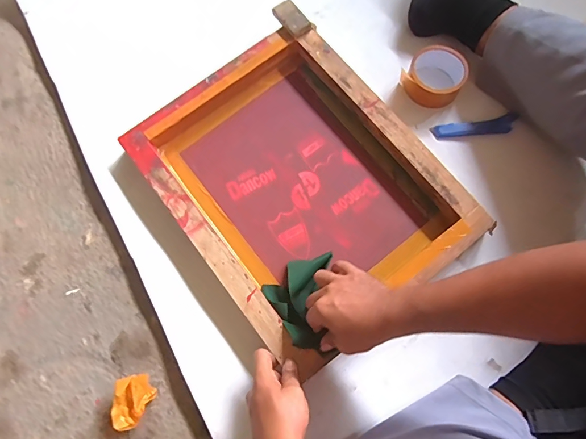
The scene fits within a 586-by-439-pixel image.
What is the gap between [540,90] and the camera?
0.582 metres

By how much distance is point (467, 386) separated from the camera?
1.747 ft

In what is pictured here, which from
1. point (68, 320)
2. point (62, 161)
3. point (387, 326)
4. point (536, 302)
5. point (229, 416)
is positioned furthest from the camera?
point (62, 161)

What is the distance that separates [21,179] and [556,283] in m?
0.779

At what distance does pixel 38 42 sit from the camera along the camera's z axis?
2.405 ft

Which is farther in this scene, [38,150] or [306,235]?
[38,150]

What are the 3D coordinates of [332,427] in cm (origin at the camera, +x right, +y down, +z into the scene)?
(5.5, 28.7, 54.2)

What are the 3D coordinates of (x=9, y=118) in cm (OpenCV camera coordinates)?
(-50.1, -17.9, 70.8)

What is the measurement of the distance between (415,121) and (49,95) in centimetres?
65.3

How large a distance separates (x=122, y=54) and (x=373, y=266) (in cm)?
60.6

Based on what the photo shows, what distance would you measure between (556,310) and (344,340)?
0.225 m

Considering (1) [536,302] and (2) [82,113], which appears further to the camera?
(2) [82,113]

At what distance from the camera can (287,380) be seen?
0.513 m

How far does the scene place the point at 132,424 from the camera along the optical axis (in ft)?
1.812

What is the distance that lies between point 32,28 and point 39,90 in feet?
0.422

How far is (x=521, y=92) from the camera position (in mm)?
607

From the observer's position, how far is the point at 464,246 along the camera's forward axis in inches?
22.90

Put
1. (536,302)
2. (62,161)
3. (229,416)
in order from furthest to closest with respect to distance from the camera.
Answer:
(62,161)
(229,416)
(536,302)

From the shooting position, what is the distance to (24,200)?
66.7cm

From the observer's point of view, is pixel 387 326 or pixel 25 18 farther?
pixel 25 18

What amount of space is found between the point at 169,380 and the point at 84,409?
0.128 m

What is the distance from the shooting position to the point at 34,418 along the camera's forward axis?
0.573 meters

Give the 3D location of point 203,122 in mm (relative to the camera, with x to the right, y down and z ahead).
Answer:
(-150, -162, 668)
